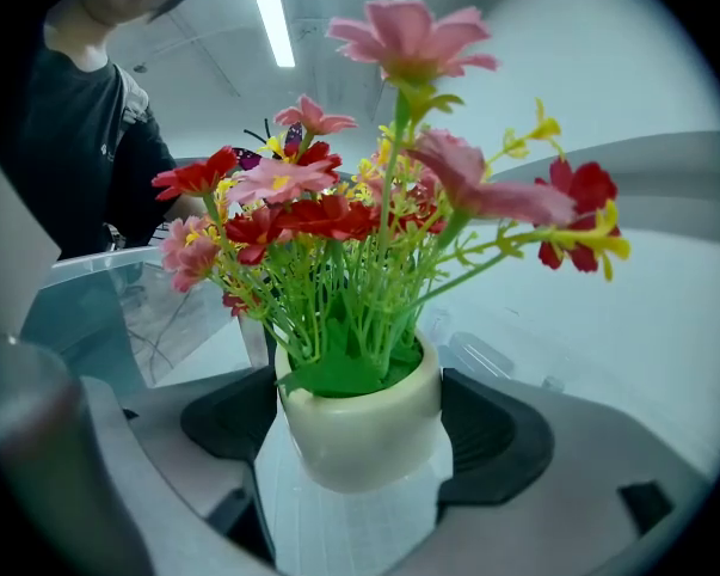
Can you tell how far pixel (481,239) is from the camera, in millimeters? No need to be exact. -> 791 mm
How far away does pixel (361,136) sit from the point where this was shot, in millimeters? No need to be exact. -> 2295 mm
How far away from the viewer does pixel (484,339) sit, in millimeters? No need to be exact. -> 668 mm
